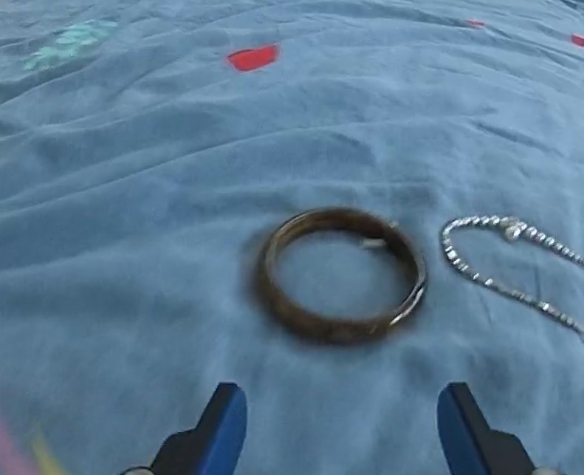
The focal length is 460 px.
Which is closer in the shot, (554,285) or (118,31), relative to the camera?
(554,285)

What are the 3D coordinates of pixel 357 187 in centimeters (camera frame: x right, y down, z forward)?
(3.5, -2.7, 24.0)

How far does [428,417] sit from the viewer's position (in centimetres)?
16.0

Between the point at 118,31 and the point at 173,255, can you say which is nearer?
the point at 173,255

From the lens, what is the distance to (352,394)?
6.47 inches

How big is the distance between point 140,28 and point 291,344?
0.341 metres

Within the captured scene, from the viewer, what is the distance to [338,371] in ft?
0.559

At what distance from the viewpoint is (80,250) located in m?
0.198

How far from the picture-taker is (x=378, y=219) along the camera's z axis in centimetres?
22.0

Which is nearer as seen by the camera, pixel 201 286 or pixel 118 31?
pixel 201 286

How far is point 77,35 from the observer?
0.369 m

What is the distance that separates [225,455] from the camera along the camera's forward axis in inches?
3.76

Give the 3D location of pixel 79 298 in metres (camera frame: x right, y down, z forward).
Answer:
(-0.093, 0.024, 0.181)

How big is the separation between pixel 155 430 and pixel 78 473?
0.035 m

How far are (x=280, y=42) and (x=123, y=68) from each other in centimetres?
13.0

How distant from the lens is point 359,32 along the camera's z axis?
392 millimetres

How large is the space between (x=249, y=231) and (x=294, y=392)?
81 millimetres
